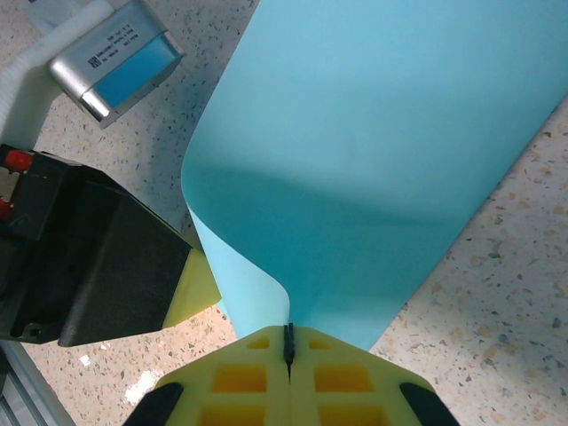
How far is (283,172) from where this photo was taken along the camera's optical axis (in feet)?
0.526

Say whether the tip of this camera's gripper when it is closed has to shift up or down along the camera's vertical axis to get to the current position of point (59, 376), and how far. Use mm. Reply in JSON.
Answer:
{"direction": "down", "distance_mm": 86}

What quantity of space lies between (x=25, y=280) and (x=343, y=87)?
0.142m

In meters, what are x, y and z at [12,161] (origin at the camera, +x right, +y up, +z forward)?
(-0.085, 0.017, 0.107)

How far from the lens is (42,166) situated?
0.106m

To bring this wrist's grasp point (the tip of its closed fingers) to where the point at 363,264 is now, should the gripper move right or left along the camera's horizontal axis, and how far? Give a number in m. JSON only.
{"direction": "right", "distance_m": 0.030}

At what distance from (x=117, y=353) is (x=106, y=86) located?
0.173 m

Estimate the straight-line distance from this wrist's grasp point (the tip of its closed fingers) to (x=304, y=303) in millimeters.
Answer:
59

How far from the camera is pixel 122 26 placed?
123 mm

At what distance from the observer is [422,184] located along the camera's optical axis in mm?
129

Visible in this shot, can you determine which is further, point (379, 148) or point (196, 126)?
point (196, 126)

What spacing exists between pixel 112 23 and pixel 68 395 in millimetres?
255

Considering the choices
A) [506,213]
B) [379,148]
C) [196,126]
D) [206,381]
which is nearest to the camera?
[206,381]

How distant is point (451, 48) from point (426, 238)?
0.071 metres

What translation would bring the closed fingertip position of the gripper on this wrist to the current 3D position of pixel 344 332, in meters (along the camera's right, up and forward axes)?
(0.023, -0.013, 0.049)

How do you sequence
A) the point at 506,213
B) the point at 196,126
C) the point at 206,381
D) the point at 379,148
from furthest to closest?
1. the point at 196,126
2. the point at 379,148
3. the point at 506,213
4. the point at 206,381

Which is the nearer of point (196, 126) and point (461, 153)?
point (461, 153)

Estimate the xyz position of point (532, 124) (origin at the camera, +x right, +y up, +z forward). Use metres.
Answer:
(0.082, 0.030, 0.113)

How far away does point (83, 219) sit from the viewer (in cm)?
12.5

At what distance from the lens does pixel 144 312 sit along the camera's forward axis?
0.136m

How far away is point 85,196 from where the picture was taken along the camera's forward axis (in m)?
0.125

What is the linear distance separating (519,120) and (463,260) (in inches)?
2.00

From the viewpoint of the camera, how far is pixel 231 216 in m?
0.177

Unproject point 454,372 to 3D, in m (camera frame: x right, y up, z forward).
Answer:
(0.060, -0.055, 0.122)

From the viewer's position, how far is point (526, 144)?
11.4 cm

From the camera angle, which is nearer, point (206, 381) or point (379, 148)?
point (206, 381)

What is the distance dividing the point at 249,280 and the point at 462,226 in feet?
0.253
